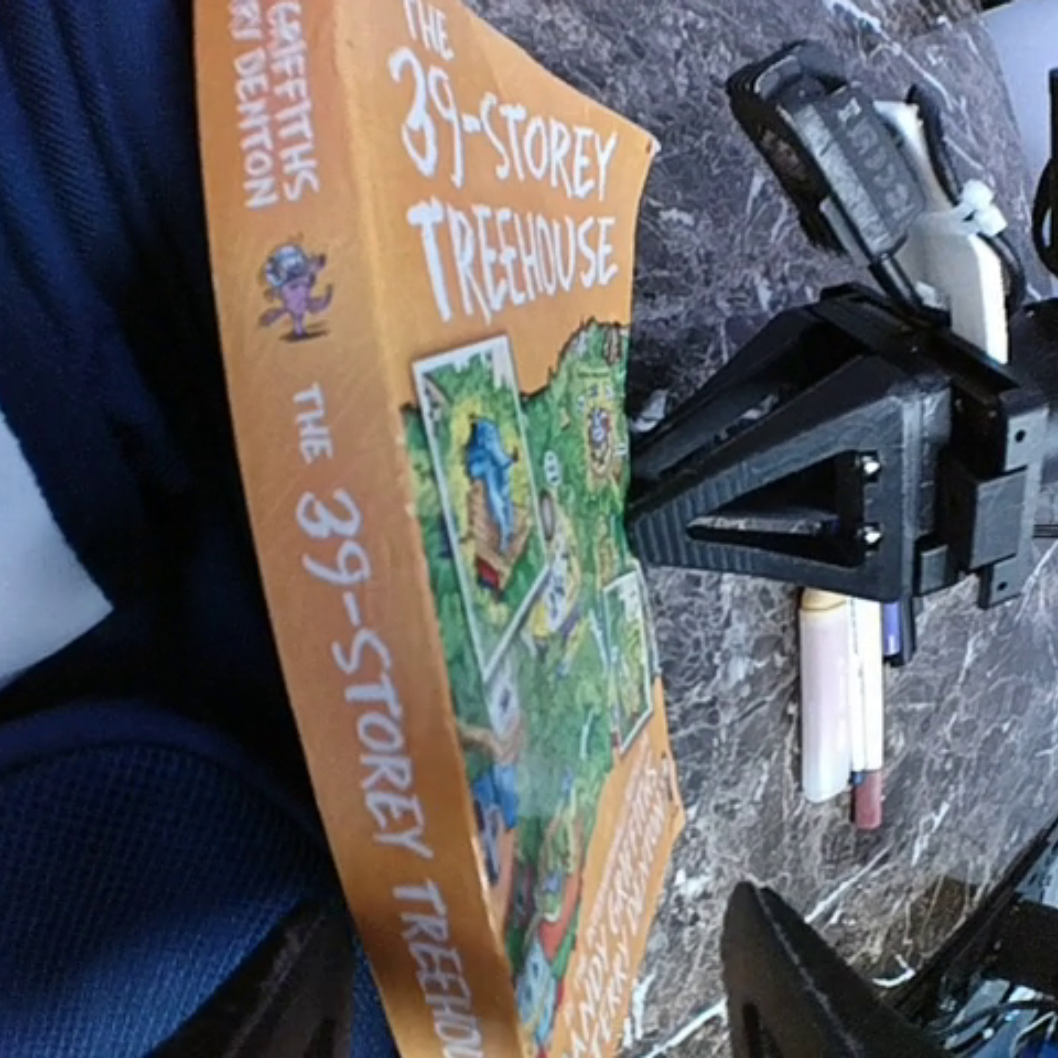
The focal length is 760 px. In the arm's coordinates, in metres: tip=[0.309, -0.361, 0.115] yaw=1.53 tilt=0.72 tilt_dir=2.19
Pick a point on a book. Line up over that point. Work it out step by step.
Book: pixel (424, 199)
Spot straight below the gripper: (537, 932)
Offset right in the image ≈ -0.015 m
Offset up in the image ≈ 0.094 m
Image right, in the arm's axes = (cos(yaw), sin(yaw)) = (cos(1.53), sin(1.53)) = (0.041, 0.999)
Image up, in the arm's axes = (-sin(yaw), cos(yaw)) = (-0.999, 0.041)
Move = offset right × image right + offset up × image up = -0.015 × (0.041, 0.999) + 0.094 × (-0.999, 0.041) = (-0.095, -0.011) m
Goal = tip + move = (0.309, -0.361) + (-0.095, -0.011) = (0.214, -0.372) m
Distance to move = √((-0.095)² + (-0.011)²) = 0.096 m
Lined up before moving (within 0.02 m)? 0.096 ≥ 0.02, so no
